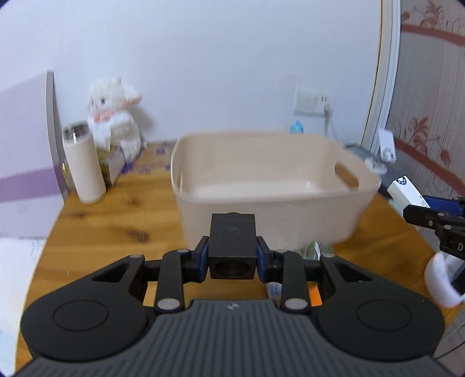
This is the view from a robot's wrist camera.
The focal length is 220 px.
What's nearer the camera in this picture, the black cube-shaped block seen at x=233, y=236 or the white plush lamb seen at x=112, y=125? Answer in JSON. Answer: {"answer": "black cube-shaped block"}
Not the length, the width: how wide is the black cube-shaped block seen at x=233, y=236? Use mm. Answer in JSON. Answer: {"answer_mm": 30}
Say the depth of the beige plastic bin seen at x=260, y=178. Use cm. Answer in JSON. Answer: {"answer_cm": 44.4}
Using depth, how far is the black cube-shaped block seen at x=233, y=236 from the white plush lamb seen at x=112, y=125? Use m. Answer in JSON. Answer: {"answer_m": 0.464}
